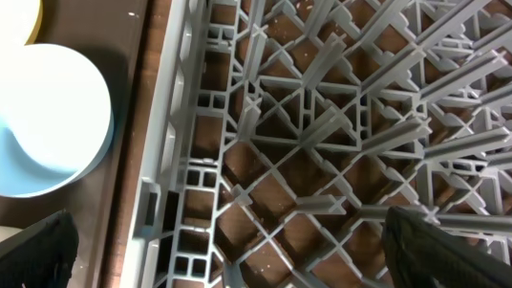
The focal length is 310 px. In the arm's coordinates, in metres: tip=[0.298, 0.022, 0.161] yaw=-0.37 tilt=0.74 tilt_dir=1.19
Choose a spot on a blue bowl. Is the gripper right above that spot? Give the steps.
Blue bowl: pixel (27, 134)
Going straight down, the gripper lands at: (222, 228)
Gap right in the picture ≈ -0.172 m
Gap up in the picture ≈ 0.076 m
Picture right, in the arm's axes = (cos(yaw), sin(yaw)) = (cos(-0.37), sin(-0.37)) = (0.932, -0.362)
Picture up, in the arm's axes = (-sin(yaw), cos(yaw)) = (0.362, 0.932)
Move = gap right * picture right + gap up * picture up = -0.172 * (0.932, -0.362) + 0.076 * (0.362, 0.932) = (-0.133, 0.133) m
Target = tip + move = (0.298, 0.022) + (-0.133, 0.133) = (0.165, 0.155) m
Distance to move = sqrt((-0.133)^2 + 0.133^2) = 0.188 m
Lined up (within 0.02 m)? 0.188 >= 0.02, so no
